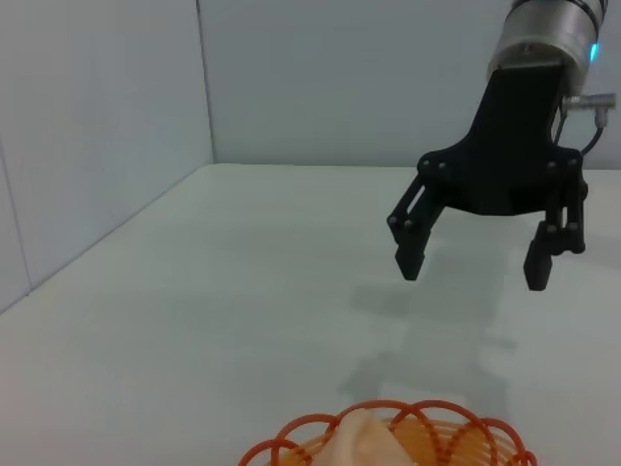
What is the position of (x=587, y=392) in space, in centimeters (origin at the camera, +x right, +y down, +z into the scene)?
(16.7, 9.7, 48.9)

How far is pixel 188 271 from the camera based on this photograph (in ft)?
2.249

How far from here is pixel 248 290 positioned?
0.646 m

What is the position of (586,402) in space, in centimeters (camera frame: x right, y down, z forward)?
(16.3, 10.1, 48.0)

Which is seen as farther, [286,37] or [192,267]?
[286,37]

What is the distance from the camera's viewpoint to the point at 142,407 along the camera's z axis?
492mm

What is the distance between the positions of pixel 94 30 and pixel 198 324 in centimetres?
30.3

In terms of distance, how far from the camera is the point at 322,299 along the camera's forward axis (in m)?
0.625

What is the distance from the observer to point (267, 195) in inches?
34.40

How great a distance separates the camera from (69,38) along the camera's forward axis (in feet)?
2.252

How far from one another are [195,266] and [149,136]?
202 millimetres

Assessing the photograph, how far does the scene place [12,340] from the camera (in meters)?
0.580

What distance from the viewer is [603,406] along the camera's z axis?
475 mm

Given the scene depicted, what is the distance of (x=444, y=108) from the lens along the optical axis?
3.000 feet

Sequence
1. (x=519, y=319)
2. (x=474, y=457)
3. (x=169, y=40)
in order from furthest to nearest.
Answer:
(x=169, y=40)
(x=519, y=319)
(x=474, y=457)

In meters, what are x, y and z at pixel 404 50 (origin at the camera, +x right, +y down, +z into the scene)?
(0.103, -0.200, 0.897)

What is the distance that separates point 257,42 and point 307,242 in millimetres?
300

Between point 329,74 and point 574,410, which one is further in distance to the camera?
point 329,74

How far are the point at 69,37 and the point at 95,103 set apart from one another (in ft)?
0.217

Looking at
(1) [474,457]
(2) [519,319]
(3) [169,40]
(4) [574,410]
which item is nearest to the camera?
(1) [474,457]

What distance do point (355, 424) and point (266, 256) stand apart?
362 mm

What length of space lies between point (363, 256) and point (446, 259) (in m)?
0.071

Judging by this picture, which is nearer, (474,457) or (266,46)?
(474,457)
